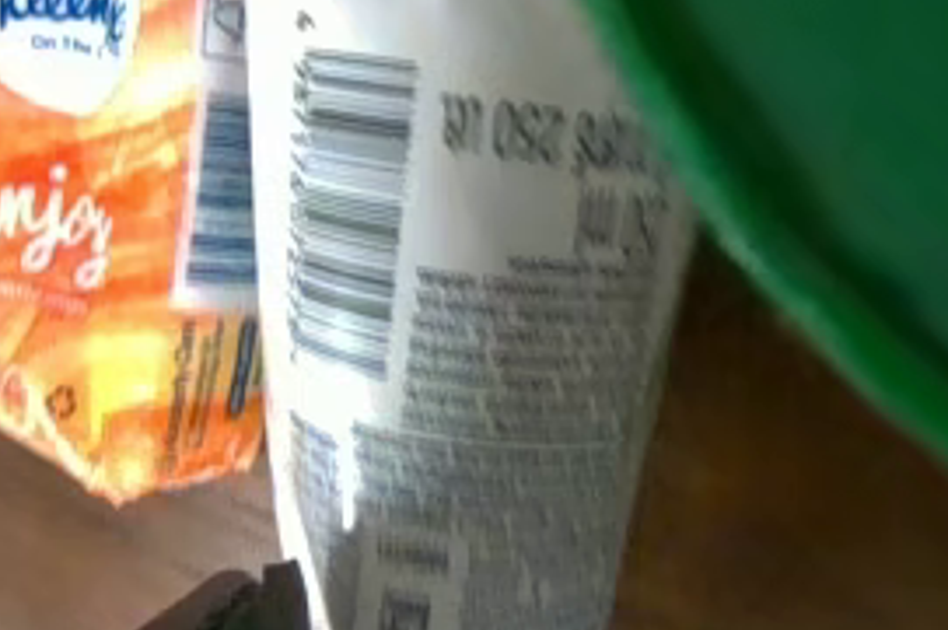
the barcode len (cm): 2.5
